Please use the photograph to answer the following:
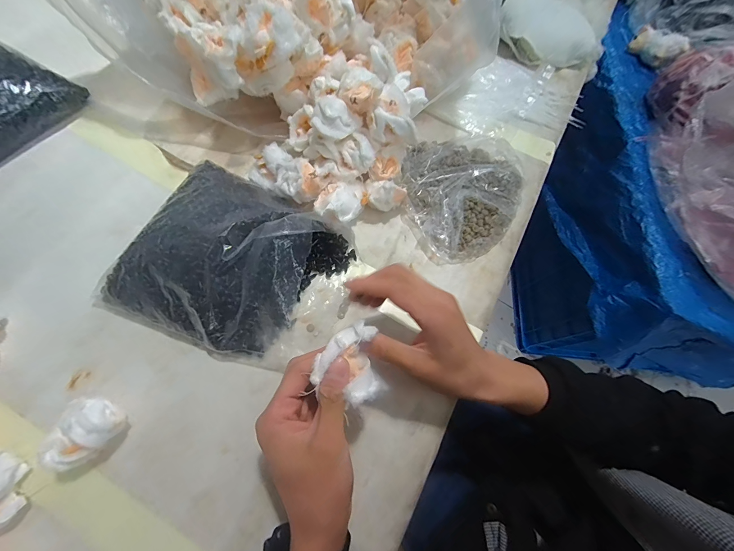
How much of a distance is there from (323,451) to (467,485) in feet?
1.03

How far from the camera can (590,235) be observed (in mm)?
775

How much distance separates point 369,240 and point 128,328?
28.8 cm

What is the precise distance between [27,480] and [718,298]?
1.04 metres

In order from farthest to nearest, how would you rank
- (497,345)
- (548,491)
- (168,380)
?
(497,345), (548,491), (168,380)

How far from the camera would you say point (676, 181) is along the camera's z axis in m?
0.63

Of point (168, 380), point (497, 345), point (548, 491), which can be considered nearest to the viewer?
point (168, 380)

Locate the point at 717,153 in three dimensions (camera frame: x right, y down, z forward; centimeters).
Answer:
(65.7, -22.7, 58.6)

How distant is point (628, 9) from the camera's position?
0.88 metres

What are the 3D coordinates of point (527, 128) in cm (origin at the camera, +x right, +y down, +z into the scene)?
(24.6, -22.5, 48.0)

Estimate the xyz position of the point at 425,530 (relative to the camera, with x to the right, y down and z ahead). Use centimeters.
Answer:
(7.9, 34.5, 42.3)

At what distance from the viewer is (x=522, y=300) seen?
106.8 centimetres

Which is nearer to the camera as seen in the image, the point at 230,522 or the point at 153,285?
the point at 230,522

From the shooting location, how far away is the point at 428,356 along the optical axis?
25.9cm

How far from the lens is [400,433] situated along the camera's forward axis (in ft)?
1.03

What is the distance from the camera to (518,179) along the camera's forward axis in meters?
0.42

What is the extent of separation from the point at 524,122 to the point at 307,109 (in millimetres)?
332

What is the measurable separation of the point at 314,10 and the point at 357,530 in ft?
1.78

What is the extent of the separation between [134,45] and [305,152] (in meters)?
0.22

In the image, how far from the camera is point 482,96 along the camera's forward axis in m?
0.48

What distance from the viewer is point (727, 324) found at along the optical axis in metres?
0.59

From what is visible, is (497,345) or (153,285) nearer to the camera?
(153,285)

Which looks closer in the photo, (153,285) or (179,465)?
(179,465)
